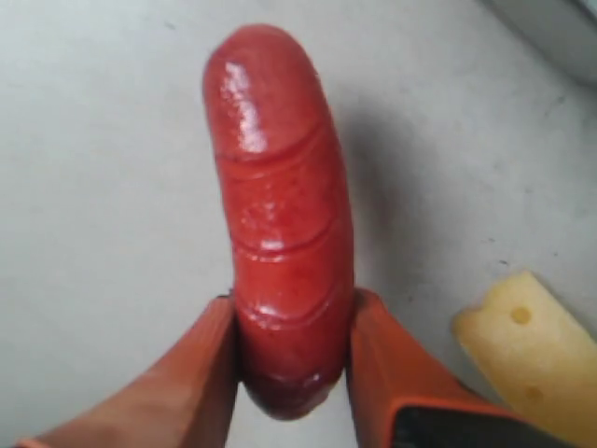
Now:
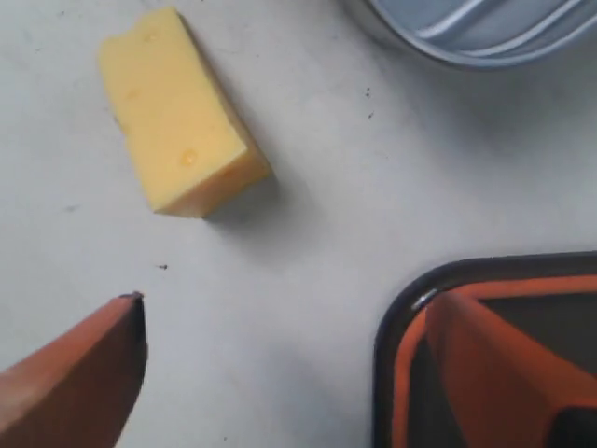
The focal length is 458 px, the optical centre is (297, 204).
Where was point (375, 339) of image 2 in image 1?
out of view
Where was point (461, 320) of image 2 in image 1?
on the gripper
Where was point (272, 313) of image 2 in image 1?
out of view
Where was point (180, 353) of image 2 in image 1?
out of view
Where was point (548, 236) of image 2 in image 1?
out of view
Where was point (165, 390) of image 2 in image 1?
out of view
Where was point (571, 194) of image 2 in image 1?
out of view
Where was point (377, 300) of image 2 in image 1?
out of view
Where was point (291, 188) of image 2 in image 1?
out of view
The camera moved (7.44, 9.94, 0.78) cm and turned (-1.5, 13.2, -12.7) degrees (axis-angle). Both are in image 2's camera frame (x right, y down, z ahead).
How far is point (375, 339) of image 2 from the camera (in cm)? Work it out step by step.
Match in image 1: out of view, so can't triangulate
Depth ≈ 19.3 cm
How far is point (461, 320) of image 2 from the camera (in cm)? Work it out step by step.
Match in image 1: it moves with the camera, so can't triangulate
Depth ≈ 10.7 cm
